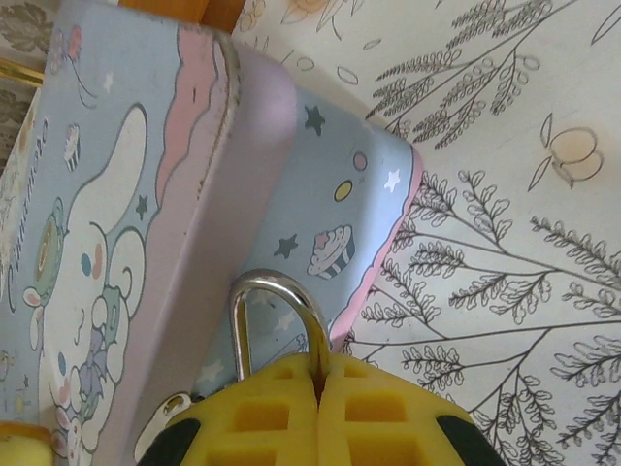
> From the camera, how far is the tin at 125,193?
around 0.088 m
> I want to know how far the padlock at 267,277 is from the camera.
around 0.080 m
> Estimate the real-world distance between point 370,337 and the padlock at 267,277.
around 0.061 m
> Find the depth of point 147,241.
around 0.080 m
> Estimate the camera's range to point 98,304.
around 0.095 m
